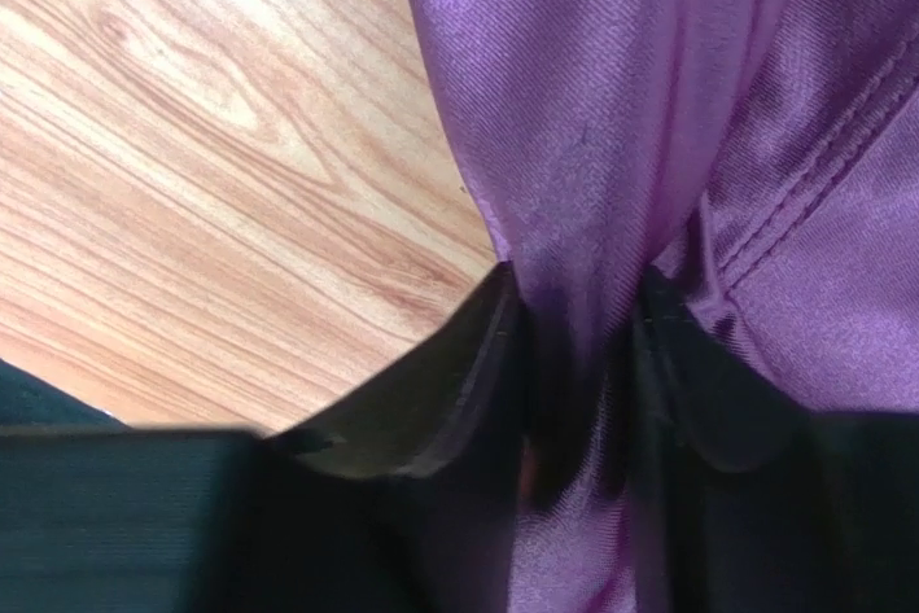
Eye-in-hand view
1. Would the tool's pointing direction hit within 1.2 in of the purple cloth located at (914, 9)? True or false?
false
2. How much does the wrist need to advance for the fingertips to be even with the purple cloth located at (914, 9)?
2.6 cm along the approach axis.
